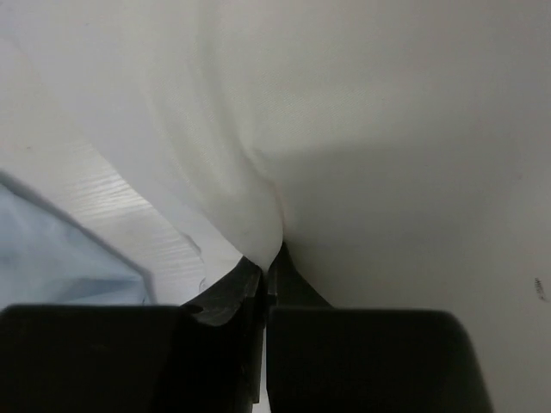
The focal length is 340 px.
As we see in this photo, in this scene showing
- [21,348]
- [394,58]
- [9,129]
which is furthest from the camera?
[9,129]

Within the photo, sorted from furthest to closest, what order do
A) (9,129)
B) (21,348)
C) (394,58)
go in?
(9,129) > (394,58) > (21,348)

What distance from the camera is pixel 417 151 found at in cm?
17.2

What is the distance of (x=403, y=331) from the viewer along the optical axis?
32mm

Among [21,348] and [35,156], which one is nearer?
[21,348]

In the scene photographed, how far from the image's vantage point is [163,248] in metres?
0.270

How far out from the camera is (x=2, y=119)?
0.825 feet

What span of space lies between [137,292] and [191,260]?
2.13 inches

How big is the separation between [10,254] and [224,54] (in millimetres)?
253

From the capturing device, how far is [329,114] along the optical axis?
0.551ft

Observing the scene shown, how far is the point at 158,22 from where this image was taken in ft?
0.536

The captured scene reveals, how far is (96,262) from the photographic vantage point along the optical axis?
0.895 ft

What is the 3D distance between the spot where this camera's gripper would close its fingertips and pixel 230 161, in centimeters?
5.2

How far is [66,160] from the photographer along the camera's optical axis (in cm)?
25.7

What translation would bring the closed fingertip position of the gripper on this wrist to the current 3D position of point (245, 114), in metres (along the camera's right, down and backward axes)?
(-0.013, -0.064, -0.023)

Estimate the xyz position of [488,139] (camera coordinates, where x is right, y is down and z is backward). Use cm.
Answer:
(10.6, -3.3, -17.2)

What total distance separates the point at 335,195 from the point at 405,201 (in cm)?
3.9

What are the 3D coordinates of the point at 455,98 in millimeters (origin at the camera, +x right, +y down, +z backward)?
(85, -52, -167)

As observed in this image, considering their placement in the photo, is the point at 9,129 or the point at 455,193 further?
the point at 9,129

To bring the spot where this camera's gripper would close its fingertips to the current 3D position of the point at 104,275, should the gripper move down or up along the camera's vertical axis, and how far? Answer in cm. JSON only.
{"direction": "down", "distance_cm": 4.0}

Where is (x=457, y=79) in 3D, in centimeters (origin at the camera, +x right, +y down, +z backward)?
(8.6, -6.1, -16.5)

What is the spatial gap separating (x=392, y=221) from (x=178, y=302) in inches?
7.43

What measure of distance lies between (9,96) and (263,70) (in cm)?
20.8

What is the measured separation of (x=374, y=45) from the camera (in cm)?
16.4

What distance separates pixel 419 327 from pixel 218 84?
6.36 inches

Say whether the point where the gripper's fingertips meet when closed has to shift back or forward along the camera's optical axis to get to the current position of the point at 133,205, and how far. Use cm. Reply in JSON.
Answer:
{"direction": "forward", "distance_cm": 11.4}

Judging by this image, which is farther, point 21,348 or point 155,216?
point 155,216
